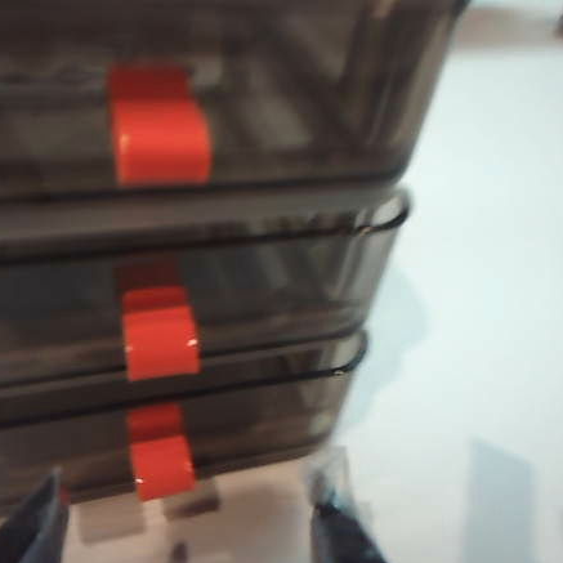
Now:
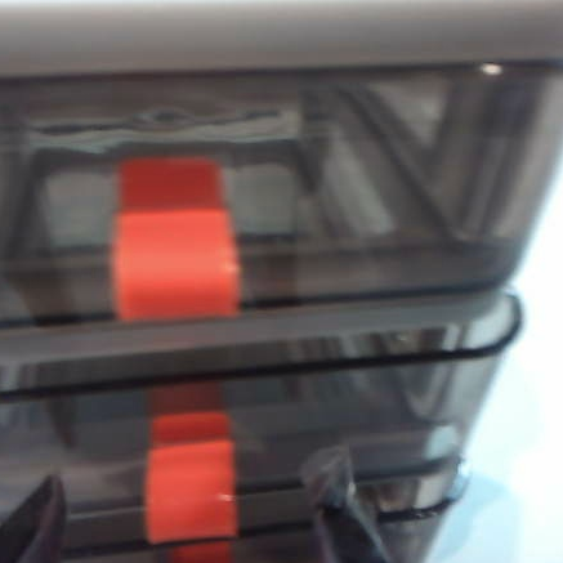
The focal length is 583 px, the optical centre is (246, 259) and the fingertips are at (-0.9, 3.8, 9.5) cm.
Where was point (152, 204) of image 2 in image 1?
[138, 95]
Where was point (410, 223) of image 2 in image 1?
[326, 137]
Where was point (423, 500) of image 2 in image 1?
[338, 361]
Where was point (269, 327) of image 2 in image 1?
[225, 208]
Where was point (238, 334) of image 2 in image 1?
[201, 211]
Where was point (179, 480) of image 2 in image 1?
[151, 332]
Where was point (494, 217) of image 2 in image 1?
[391, 123]
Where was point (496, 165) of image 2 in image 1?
[391, 83]
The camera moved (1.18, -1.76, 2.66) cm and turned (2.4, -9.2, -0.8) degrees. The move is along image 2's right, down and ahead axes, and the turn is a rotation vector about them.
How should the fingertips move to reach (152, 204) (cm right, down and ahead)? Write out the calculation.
Same point in image 1: (138, 95)
Lens distortion: small
Corrected for the turn = (138, 95) rotated by (-2.4, 9.2, 0.8) degrees = (236, 123)
Parallax in x = 236 - 152 = 84 px
Pixels from centre = 236 - 246 = -10 px
Depth = (focal length * move right - pixels from centre * move ahead) / parallax = (583 * 1.18 - (-10) * 2.66) / 84 = (687.94 - (-26.6)) / 84 = 714.54 / 84 = 8.5 cm
Right of the camera = (x - centre x) * depth / focal length = (152 - 246) * 8.5 / 583 = -1.4 cm
Down from the camera = (y - centre y) * depth / focal length = (204 - 259) * 8.5 / 583 = -0.8 cm
From the fingertips = (right, down, depth) - fingertips = (-1.4, -0.8, 8.5) - (-0.9, 3.8, 9.5) = (-0.5, -4.6, -1.0) cm
Would closing now pinch that exact spot? no
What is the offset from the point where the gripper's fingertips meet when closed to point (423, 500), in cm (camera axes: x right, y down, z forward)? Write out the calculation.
Same point in image 1: (338, 361)
Lens distortion: small
Corrected for the turn = (338, 361) rotated by (-2.4, 9.2, 0.8) degrees = (437, 393)
Parallax in y = 393 - 500 = -107 px
Pixels from centre = 393 - 259 = 134 px
Depth = (focal length * move down - pixels from centre * move ahead) / parallax = (583 * (-1.76) - 134 * 2.66) / (-107) = (-1026.08 - 356.44) / (-107) = -1382.52 / (-107) = 12.9 cm
Right of the camera = (x - centre x) * depth / focal length = (423 - 246) * 12.9 / 583 = 3.9 cm
Down from the camera = (y - centre y) * depth / focal length = (500 - 259) * 12.9 / 583 = 5.3 cm
From the fingertips = (right, down, depth) - fingertips = (3.9, 5.3, 12.9) - (-0.9, 3.8, 9.5) = (4.8, 1.5, 3.4) cm
Would closing now pinch that exact spot? no
